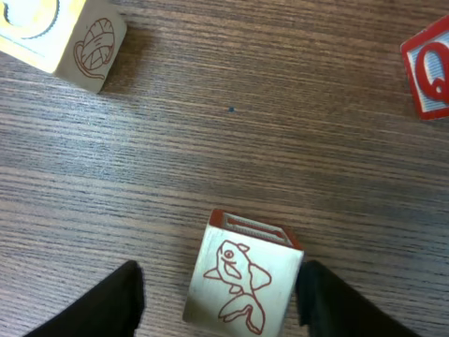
Operator: How far do the fingertips need to slide left or right to match up with the cream cube @ (250,257)?
Robot: 9 mm right
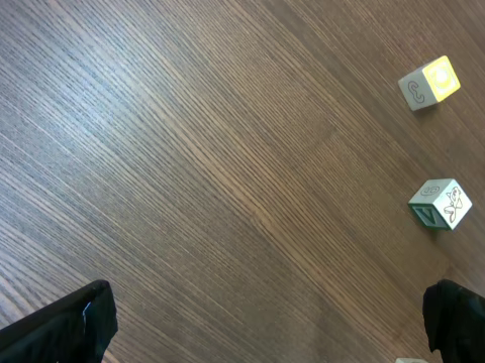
Operator: How far do the fingertips need to slide left or right to match up with the cream cube @ (440,203)?
Robot: 130 mm right
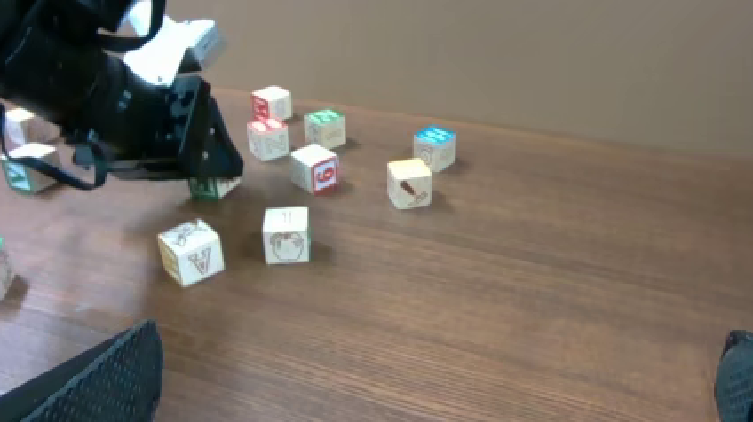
Operator: How far do the fingertips need to slide left or right to match up with the cream cube @ (190,240)?
Robot: 168 mm left
